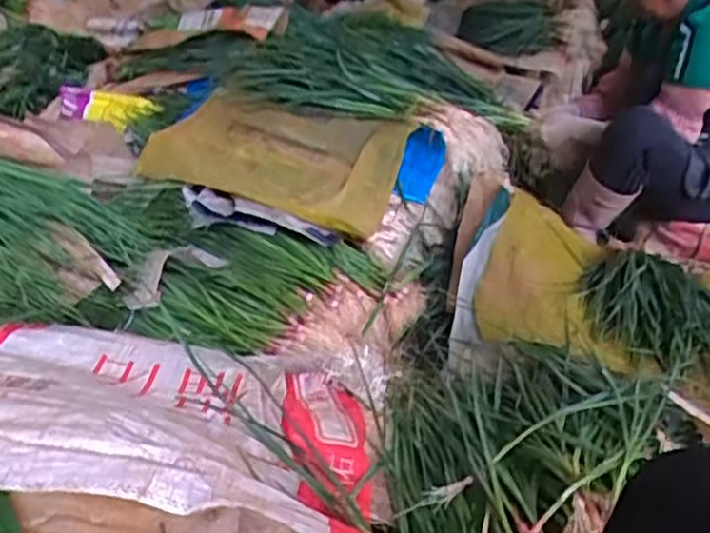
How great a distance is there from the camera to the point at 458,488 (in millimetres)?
921

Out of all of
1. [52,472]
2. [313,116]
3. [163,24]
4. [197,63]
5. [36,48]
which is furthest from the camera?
[36,48]

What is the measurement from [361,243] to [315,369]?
491mm

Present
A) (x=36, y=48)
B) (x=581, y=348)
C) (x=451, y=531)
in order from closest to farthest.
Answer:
1. (x=451, y=531)
2. (x=581, y=348)
3. (x=36, y=48)

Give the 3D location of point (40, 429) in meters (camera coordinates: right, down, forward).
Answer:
(-0.294, 0.152, 0.684)

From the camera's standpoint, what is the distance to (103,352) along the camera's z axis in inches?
39.05

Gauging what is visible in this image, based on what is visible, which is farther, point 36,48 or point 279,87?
point 36,48

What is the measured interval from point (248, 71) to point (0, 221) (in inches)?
28.23

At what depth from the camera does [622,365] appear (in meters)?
1.261

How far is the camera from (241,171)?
5.034 feet

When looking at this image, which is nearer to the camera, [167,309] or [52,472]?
[52,472]

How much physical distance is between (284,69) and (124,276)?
2.189 feet

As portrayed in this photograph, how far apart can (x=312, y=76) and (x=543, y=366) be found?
924 millimetres

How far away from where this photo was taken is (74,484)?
0.626 meters

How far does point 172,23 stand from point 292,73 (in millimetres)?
658

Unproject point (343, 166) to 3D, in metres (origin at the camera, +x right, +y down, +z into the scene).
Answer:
(-0.027, -0.224, 1.635)

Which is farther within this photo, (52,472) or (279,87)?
(279,87)

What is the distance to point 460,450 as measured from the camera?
3.289ft

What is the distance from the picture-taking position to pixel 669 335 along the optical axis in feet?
4.526

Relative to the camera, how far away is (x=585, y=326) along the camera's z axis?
1310 mm

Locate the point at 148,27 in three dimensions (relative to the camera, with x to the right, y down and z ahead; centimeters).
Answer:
(-64.0, -74.4, 227.7)

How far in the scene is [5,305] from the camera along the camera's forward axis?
47.27 inches

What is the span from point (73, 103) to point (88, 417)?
136.8 cm
